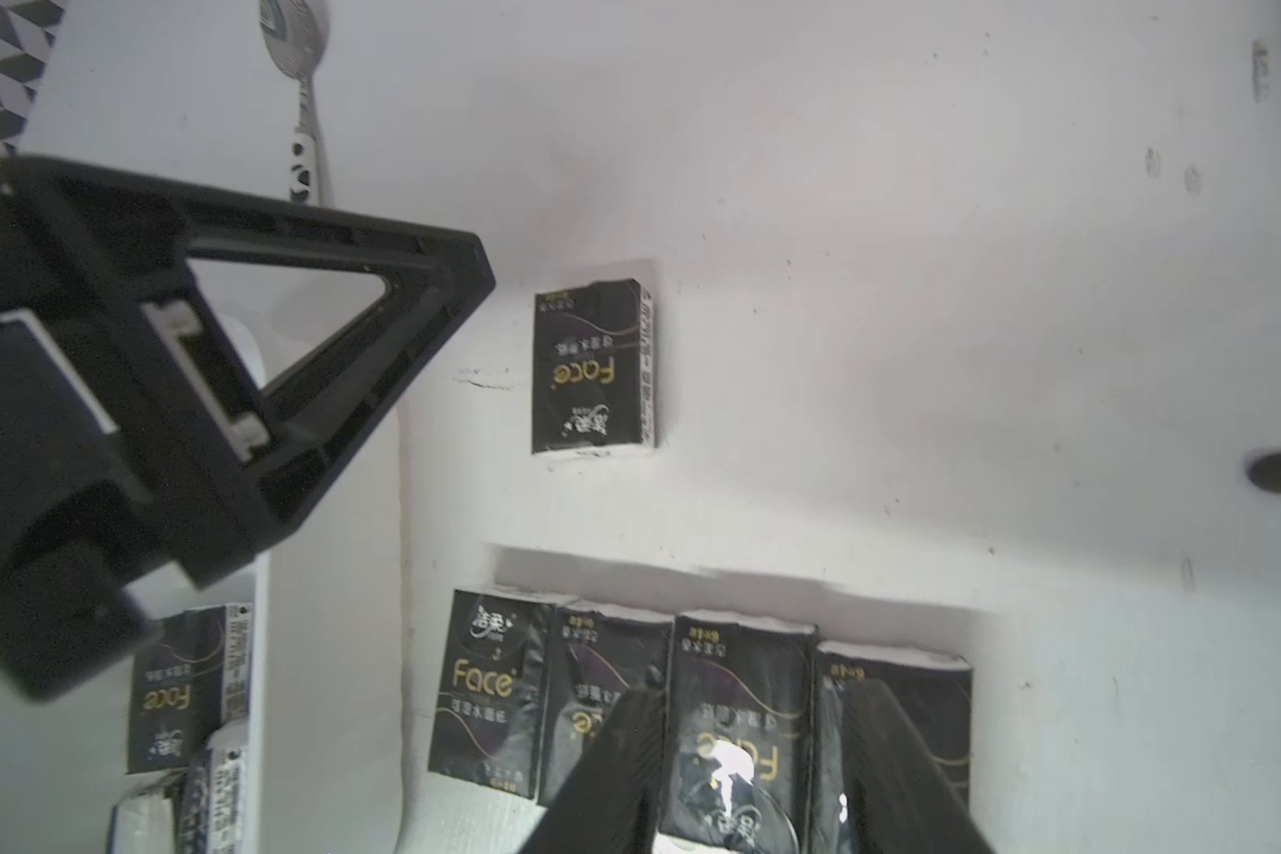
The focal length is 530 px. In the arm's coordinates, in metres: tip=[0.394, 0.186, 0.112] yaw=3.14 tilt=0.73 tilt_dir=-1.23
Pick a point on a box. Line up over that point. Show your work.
Box: at (743, 677)
Going straight down, the gripper lands at: (792, 620)
Gap right in the image: about -0.015 m
Gap up in the image: about -0.015 m
Image right, in the arm's axes = (cos(yaw), sin(yaw)) = (cos(3.14), sin(3.14)) = (-1.000, 0.002)
Image up, in the arm's axes = (-sin(yaw), cos(yaw)) = (-0.002, -1.000)
Move = gap right * image right + gap up * image up = -0.015 * (-1.000, 0.002) + (-0.015) * (-0.002, -1.000) = (0.015, 0.015) m
Target = tip + move = (0.394, 0.186) + (0.015, 0.015) = (0.409, 0.201) m
Length of the move = sqrt(0.015^2 + 0.015^2) = 0.021 m
Lined up to begin with (within 0.02 m)? 0.021 >= 0.02, so no
